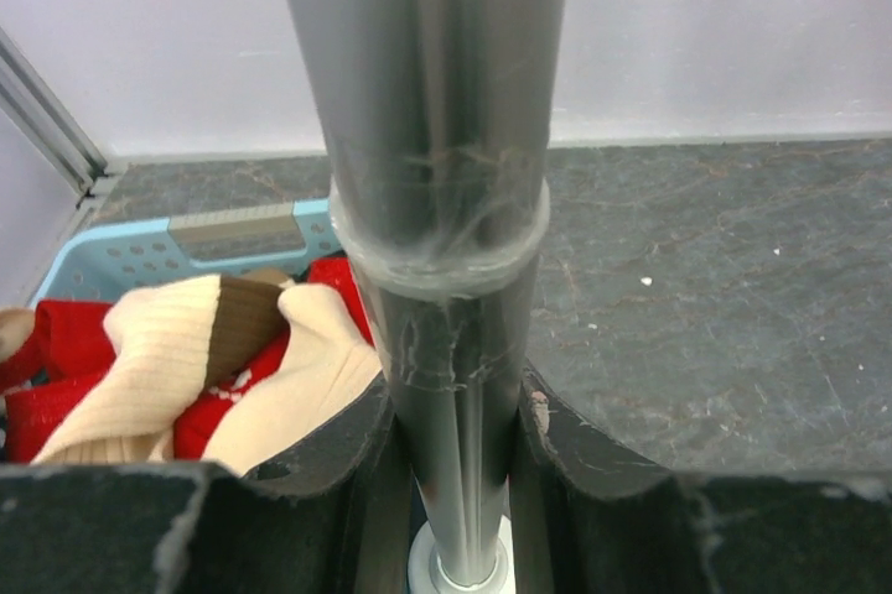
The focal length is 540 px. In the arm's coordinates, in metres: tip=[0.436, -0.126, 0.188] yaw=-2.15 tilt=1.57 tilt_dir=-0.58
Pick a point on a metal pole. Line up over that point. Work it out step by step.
Metal pole: at (428, 68)
Where the gripper would land: (489, 539)
Offset right in the image: about 0.006 m (measured parallel to the ground, though from here the point appears left of the landing spot)
Offset up in the image: about -0.037 m (measured parallel to the ground, though from here the point appears above the landing spot)
Image right, in the arm's axes = (cos(yaw), sin(yaw)) = (cos(-2.15), sin(-2.15)) = (-0.547, -0.837)
Image up, in the arm's axes = (-sin(yaw), cos(yaw)) = (0.837, -0.547)
Move = offset right * image right + offset up * image up = 0.006 * (-0.547, -0.837) + (-0.037) * (0.837, -0.547) = (-0.034, 0.015) m
New position = tip + move = (0.436, -0.126) + (-0.034, 0.015) = (0.402, -0.111) m
Length of the move = sqrt((-0.034)^2 + 0.015^2) = 0.037 m
Lined up to begin with (within 0.02 m)? 0.037 >= 0.02, so no
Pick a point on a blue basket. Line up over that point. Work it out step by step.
Blue basket: at (122, 256)
Where the gripper would land: (489, 539)
Offset right in the image: about -0.228 m
Offset up in the image: about 0.159 m
Image right, in the arm's axes = (cos(yaw), sin(yaw)) = (cos(-2.15), sin(-2.15)) = (-0.547, -0.837)
Image up, in the arm's axes = (-sin(yaw), cos(yaw)) = (0.837, -0.547)
Move = offset right * image right + offset up * image up = -0.228 * (-0.547, -0.837) + 0.159 * (0.837, -0.547) = (0.258, 0.104) m
New position = tip + move = (0.436, -0.126) + (0.258, 0.104) = (0.694, -0.022) m
Length of the move = sqrt(0.258^2 + 0.104^2) = 0.278 m
Lined up to begin with (within 0.02 m)? 0.278 >= 0.02, so no
